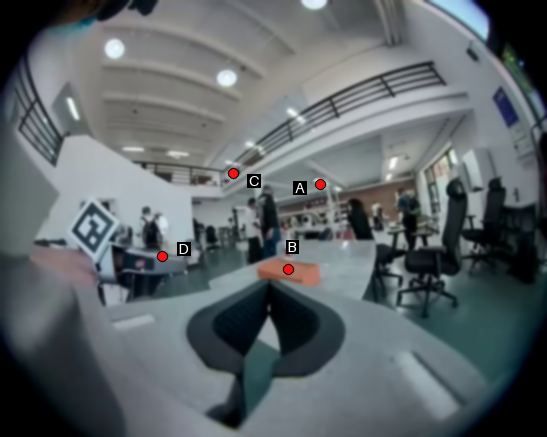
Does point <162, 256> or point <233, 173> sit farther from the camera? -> Point <233, 173>.
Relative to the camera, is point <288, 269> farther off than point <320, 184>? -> Nope.
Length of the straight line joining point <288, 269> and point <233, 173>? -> 5.31 m.
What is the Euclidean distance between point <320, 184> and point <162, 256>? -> 5.11 m.
